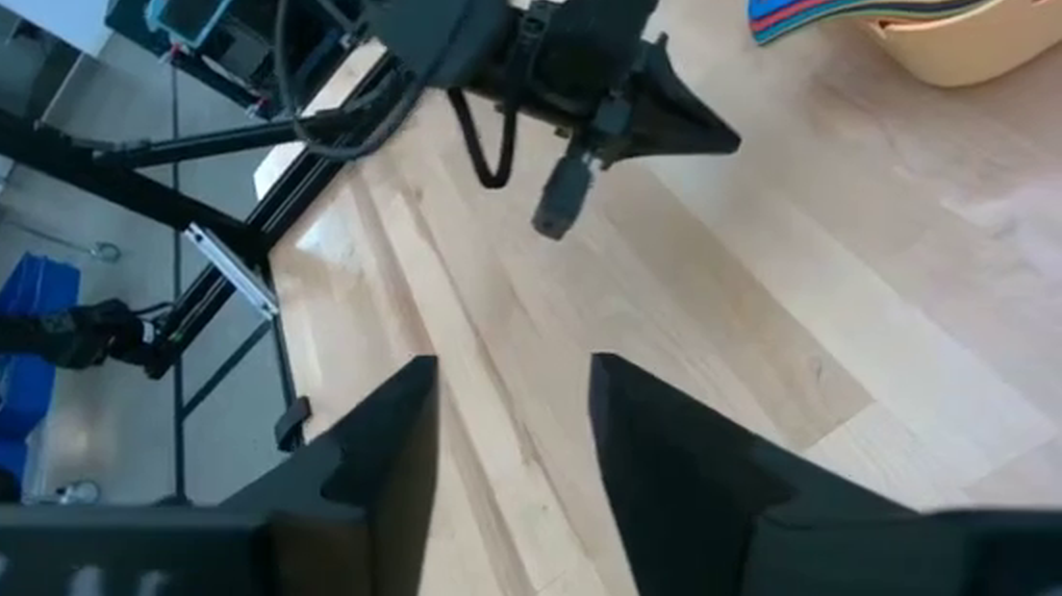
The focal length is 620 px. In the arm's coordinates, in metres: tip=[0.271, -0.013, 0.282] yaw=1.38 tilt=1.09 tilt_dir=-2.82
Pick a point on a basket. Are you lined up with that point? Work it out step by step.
Basket: pixel (972, 47)
Where the gripper would land if lowered straight down: (892, 535)
Error right in the image ≈ 0.108 m
Error up in the image ≈ 0.202 m
Image right, in the arm's axes = (cos(yaw), sin(yaw)) = (cos(1.38), sin(1.38)) = (0.190, 0.982)
Image up, in the arm's axes = (-sin(yaw), cos(yaw)) = (-0.982, 0.190)
Move = error right · image right + error up · image up = 0.108 · (0.190, 0.982) + 0.202 · (-0.982, 0.190) = (-0.178, 0.144) m
New position = tip + move = (0.271, -0.013) + (-0.178, 0.144) = (0.093, 0.131) m
Length of the move = √((-0.178)² + 0.144²) = 0.229 m
Lined up (within 0.02 m)? 0.229 ≥ 0.02, so no
